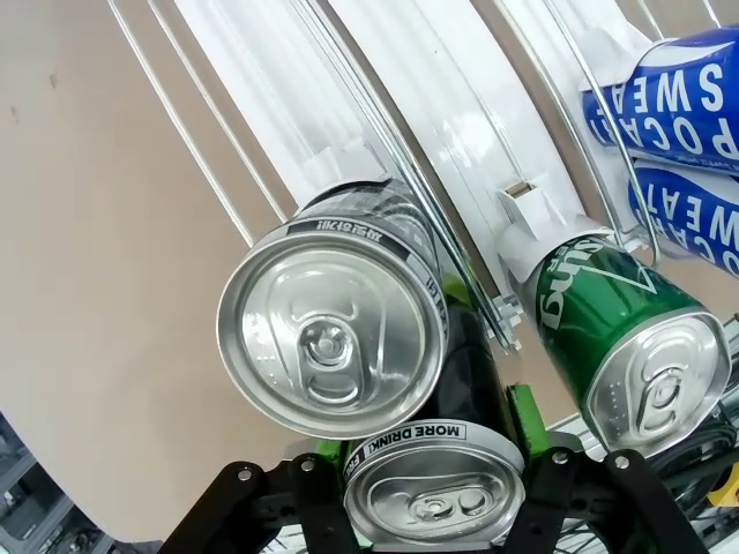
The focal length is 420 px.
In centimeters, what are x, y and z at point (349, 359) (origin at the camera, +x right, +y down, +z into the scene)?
(-0.6, 1.5, 9.5)

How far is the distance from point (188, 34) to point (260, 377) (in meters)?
0.220

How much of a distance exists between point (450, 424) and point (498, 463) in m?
0.016

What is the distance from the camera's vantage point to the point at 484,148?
204mm

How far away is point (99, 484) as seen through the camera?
0.365 metres

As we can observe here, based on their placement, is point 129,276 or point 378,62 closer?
point 378,62

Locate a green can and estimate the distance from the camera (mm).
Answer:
(631, 346), 92 mm

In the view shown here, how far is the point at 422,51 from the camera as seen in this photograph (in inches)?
7.45

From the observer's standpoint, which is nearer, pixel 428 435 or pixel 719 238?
pixel 428 435

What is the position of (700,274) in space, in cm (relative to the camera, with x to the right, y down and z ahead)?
(21.9, -1.5, 22.1)

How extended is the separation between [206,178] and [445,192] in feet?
0.464

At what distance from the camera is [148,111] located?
219 mm

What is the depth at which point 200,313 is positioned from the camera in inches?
10.47

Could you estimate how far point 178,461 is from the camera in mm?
325

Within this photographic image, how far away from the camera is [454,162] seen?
0.208 metres

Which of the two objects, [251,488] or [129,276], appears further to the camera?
[129,276]

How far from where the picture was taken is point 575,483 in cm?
9.1

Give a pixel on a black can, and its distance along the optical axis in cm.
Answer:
[434,498], 10.1 cm

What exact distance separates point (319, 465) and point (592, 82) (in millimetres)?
196
